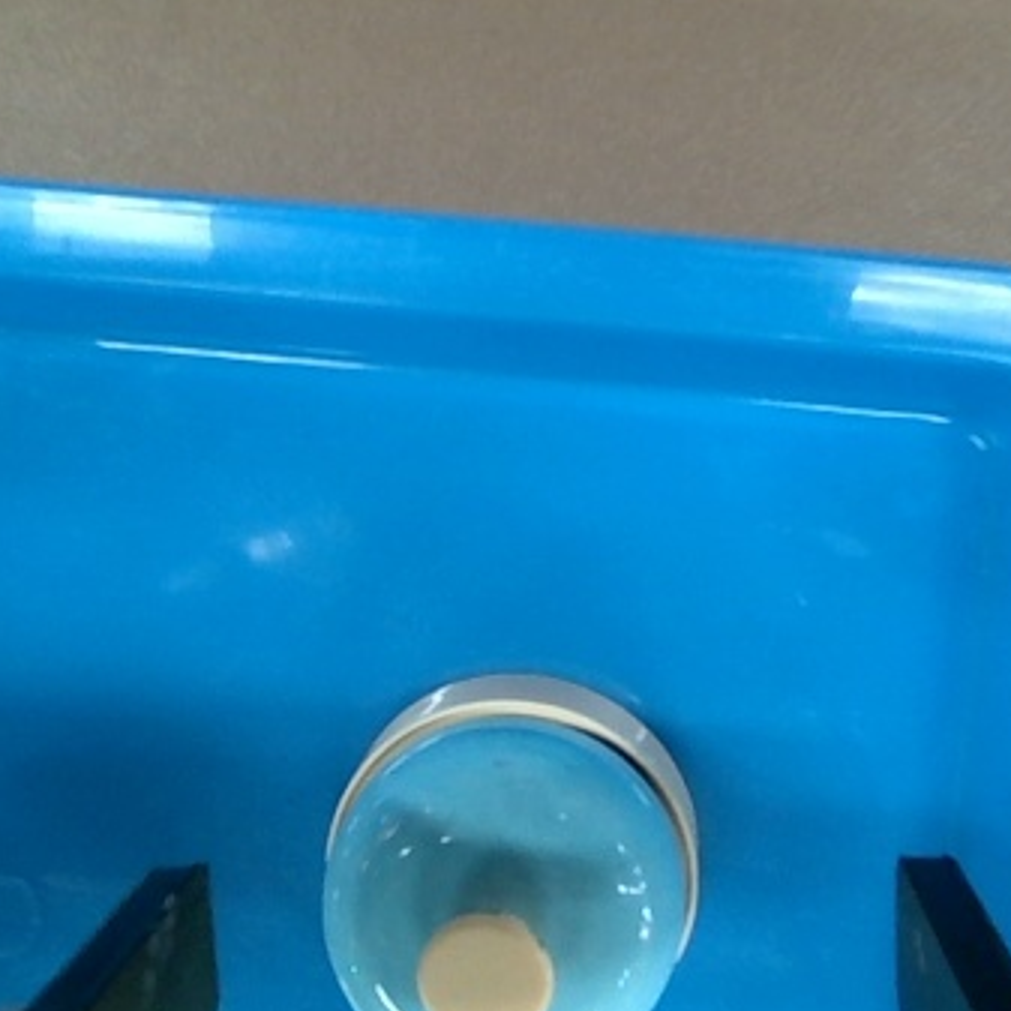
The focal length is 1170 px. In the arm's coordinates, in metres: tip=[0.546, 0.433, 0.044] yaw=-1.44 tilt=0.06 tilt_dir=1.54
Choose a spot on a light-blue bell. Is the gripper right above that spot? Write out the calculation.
Light-blue bell: at (514, 904)
Spot straight below the gripper: (563, 845)
Offset right in the image ≈ -0.007 m
Offset up in the image ≈ -0.008 m
Image right, in the arm's axes = (cos(yaw), sin(yaw)) = (cos(-1.44), sin(-1.44)) = (0.130, -0.991)
Image up, in the arm's axes = (-sin(yaw), cos(yaw)) = (0.991, 0.130)
Move = offset right × image right + offset up × image up = -0.007 × (0.130, -0.991) + (-0.008) × (0.991, 0.130) = (-0.009, 0.006) m
New position = tip + move = (0.546, 0.433) + (-0.009, 0.006) = (0.537, 0.439) m
Length of the move = √((-0.009)² + 0.006²) = 0.011 m
Lined up (within 0.02 m)? 0.011 < 0.02, so yes
